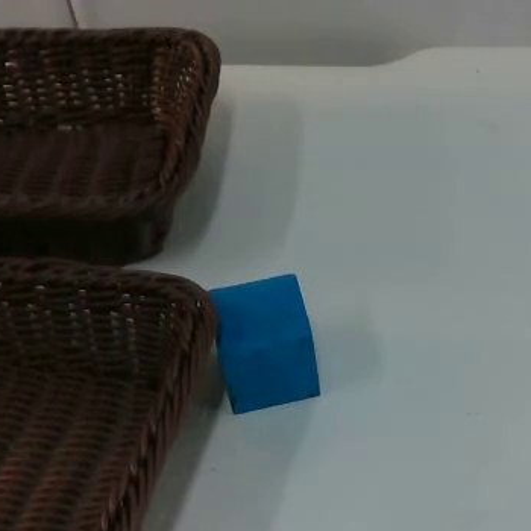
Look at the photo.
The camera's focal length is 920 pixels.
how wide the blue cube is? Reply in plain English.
A grasp on the blue cube requires a jaw opening of about 1.9 inches.

